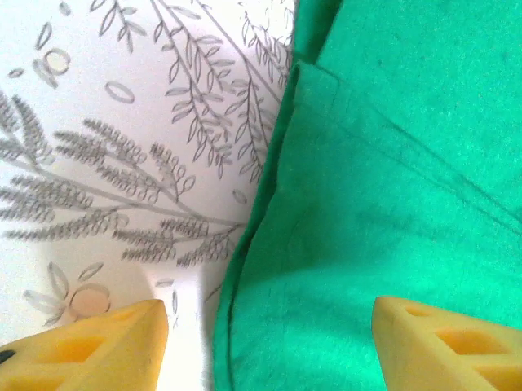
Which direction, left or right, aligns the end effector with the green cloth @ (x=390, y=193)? right
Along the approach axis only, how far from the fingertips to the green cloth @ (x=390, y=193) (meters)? 0.045 meters
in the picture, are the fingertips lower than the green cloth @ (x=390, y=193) yes
